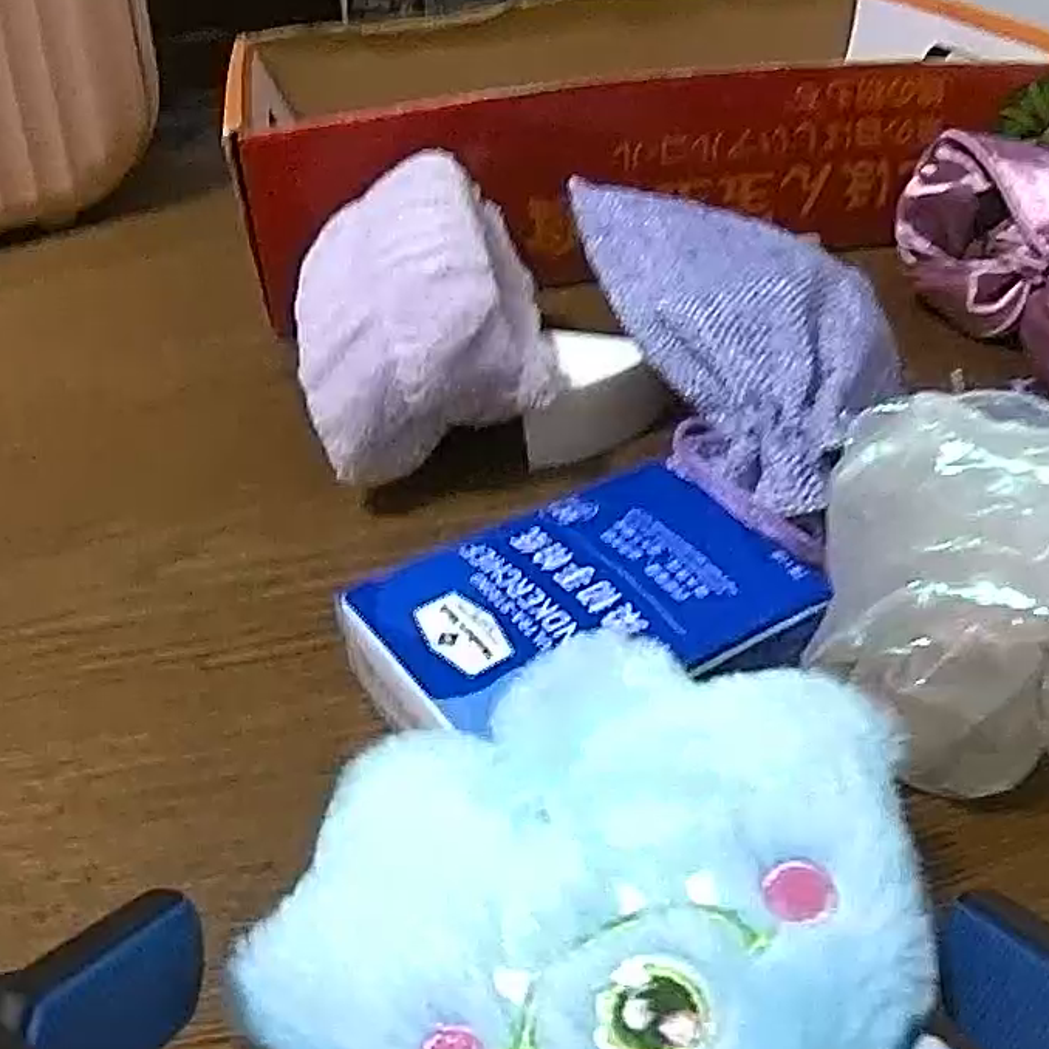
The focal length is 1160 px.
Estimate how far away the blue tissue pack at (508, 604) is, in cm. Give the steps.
Physical size ≈ 8.1 cm
Opposite edges: (345, 638), (786, 549)
Size in the image = sqrt((786 - 345)^2 + (638 - 549)^2) = 450 px
Distance = focal length * physical size / size in the image = 1160 * 8.1 / 450 = 20.9 cm
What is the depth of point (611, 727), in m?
0.154
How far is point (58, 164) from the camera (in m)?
0.472
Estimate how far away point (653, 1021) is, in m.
0.124
